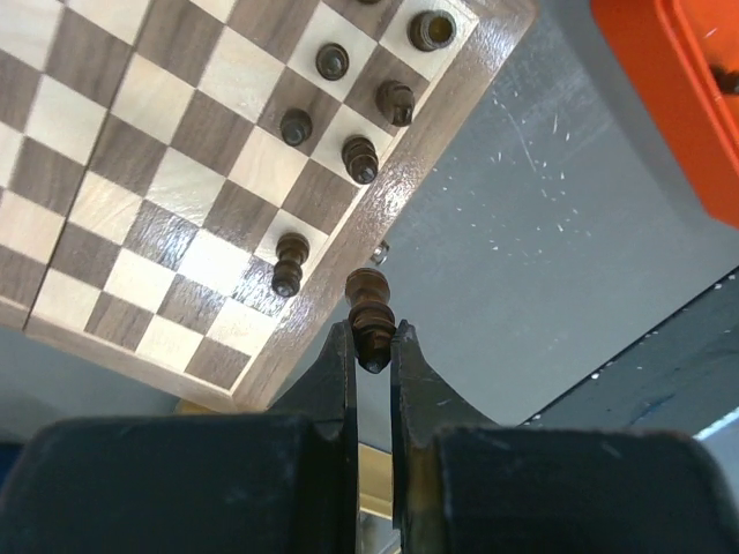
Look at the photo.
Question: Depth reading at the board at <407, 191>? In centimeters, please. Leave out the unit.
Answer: 23.6

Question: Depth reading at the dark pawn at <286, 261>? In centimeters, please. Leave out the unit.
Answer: 21.6

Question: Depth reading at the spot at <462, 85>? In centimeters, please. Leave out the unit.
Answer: 21.4

